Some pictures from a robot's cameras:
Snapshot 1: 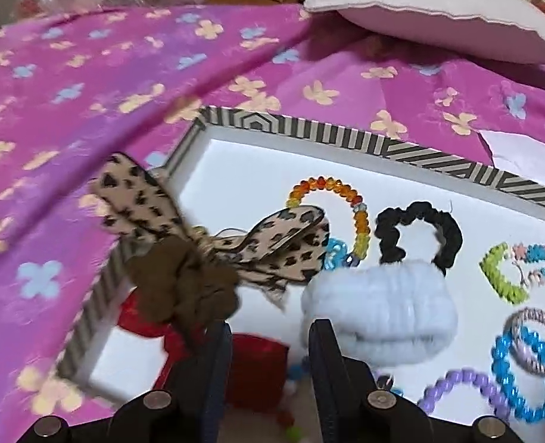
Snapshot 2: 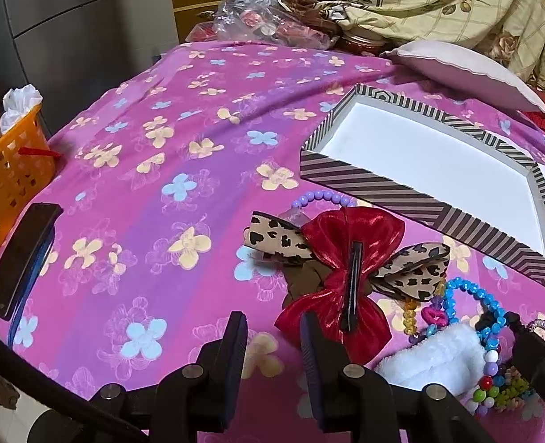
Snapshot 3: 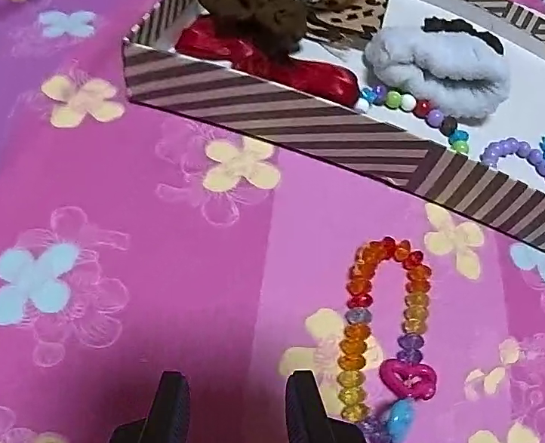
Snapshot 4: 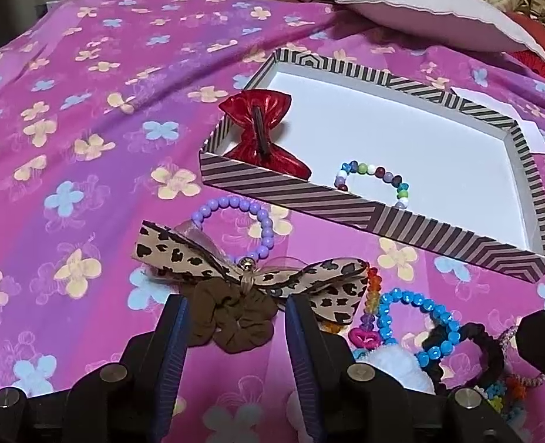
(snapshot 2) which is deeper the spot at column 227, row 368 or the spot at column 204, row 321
The spot at column 204, row 321
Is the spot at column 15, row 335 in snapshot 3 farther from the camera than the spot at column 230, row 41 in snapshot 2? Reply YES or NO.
NO
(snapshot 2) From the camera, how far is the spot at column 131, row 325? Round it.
19 centimetres
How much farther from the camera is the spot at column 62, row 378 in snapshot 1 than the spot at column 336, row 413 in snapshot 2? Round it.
10 centimetres
